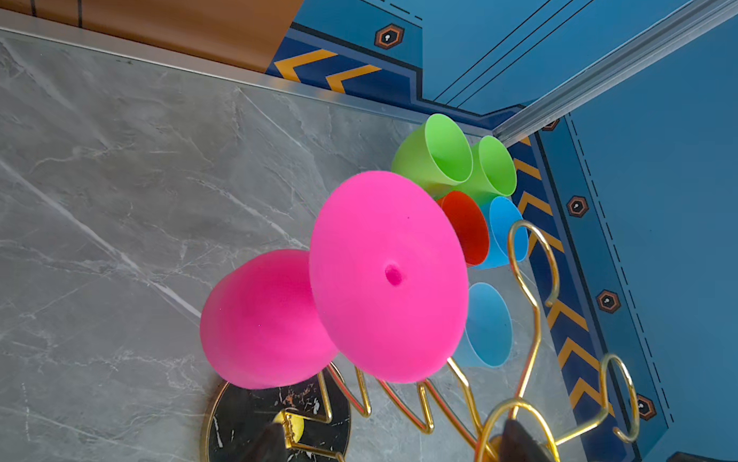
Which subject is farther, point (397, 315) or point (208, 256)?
point (208, 256)

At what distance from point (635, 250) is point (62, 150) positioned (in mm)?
874

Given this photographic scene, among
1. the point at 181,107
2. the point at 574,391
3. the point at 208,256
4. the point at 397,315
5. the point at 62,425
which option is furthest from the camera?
the point at 574,391

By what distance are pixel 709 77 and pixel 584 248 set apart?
1.145 ft

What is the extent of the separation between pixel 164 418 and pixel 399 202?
32.4 cm

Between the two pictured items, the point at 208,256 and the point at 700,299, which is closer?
the point at 208,256

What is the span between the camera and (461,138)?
455 millimetres

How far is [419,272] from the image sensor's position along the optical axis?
14.6 cm

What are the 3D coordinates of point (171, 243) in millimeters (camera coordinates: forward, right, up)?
(386, -201, -12)

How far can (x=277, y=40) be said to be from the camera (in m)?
0.489

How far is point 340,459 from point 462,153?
0.367m

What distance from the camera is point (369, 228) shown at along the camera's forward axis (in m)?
0.137

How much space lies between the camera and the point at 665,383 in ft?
2.078

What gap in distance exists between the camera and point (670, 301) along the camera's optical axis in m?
0.626

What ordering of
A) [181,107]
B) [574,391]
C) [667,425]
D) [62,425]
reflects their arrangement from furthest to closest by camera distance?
[574,391] → [667,425] → [181,107] → [62,425]

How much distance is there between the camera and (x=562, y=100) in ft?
2.463

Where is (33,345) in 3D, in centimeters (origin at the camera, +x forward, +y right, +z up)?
(30.9, -26.8, -8.6)

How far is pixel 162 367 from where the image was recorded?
0.351 m

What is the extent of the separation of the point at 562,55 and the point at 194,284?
699 mm

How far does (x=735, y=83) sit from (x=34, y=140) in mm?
939

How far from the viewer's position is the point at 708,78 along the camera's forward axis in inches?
22.73

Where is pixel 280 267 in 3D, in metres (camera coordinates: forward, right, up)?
(0.203, -0.048, -0.019)

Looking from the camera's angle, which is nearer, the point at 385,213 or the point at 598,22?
the point at 385,213
